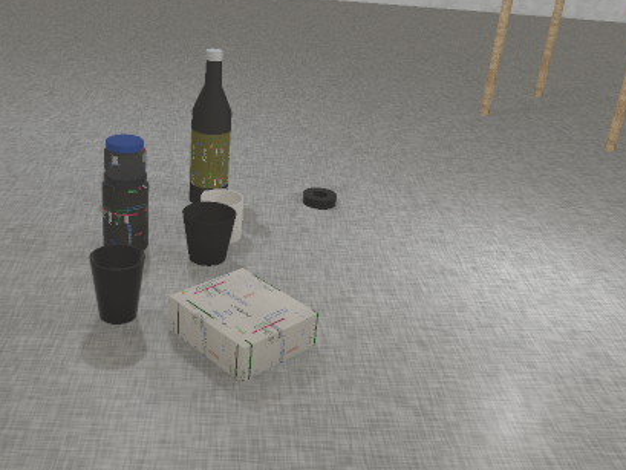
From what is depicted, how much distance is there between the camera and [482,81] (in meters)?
2.647

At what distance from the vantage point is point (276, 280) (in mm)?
1213

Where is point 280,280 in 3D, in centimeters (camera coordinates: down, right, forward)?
(7.6, -5.3, 121.5)

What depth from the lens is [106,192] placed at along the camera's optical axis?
1188 mm

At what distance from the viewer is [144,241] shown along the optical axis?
1.243 meters

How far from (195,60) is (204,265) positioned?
58.22 inches

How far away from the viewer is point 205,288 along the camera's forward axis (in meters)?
1.060

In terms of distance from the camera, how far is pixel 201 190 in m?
1.434

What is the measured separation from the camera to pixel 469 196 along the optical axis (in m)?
1.636

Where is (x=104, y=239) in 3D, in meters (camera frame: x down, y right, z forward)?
(0.008, -0.352, 1.232)

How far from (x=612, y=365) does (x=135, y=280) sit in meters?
0.700

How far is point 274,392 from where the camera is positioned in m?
0.953

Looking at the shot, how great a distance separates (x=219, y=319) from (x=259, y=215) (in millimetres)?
473

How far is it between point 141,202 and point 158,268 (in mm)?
112

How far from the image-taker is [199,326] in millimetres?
997

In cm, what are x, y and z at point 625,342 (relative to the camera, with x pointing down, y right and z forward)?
(16.4, 47.8, 115.6)

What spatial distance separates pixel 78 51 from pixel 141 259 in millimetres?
1692
